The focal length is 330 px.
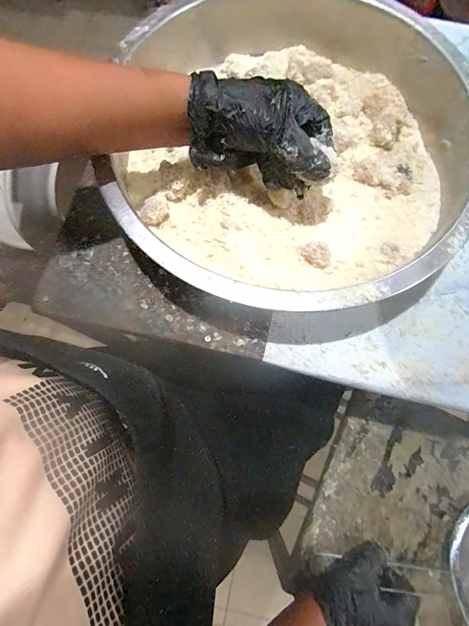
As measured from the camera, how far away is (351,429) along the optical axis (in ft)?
1.494

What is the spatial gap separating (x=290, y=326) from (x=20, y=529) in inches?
10.26

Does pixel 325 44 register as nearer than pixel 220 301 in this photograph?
No

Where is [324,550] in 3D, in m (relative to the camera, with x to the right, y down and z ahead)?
(0.114, 0.300, 0.415)

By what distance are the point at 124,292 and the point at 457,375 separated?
0.352 m

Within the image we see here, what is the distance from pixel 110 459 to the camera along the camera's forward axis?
196mm

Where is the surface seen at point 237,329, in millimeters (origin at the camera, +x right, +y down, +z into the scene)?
(3, 17, 337)

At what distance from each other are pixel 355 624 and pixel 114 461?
0.352 meters

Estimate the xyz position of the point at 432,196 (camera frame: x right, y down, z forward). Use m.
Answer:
(0.216, -0.127, 0.358)

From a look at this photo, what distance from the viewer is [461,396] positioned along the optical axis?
325 mm

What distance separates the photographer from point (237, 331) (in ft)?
1.105

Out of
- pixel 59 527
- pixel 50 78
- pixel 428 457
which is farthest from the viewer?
pixel 428 457

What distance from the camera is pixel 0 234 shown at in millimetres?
451

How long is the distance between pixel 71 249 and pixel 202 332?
0.562ft

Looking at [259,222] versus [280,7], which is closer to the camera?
[259,222]

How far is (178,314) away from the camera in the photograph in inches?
13.39

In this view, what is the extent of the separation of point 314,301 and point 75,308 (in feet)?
0.798

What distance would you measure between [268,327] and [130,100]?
0.745 ft

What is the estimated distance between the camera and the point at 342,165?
0.380 meters

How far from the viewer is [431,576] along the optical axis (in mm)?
409

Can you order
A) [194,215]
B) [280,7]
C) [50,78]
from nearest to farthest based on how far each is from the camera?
[50,78] → [194,215] → [280,7]

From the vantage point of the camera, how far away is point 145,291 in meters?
0.348

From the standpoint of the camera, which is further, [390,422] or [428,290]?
[390,422]
